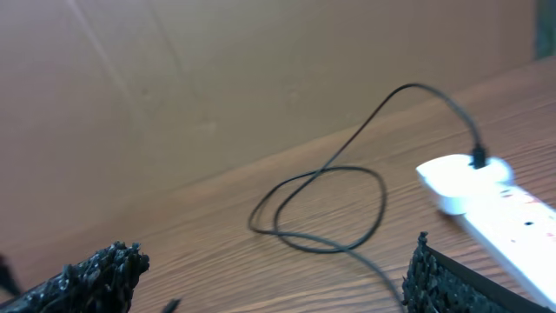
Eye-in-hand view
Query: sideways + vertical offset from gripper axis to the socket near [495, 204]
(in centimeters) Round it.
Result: right 21 centimeters / down 8 centimeters
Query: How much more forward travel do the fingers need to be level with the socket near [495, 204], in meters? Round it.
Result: 0.16 meters
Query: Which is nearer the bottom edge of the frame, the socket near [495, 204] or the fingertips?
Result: the fingertips
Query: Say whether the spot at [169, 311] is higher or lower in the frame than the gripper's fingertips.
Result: lower
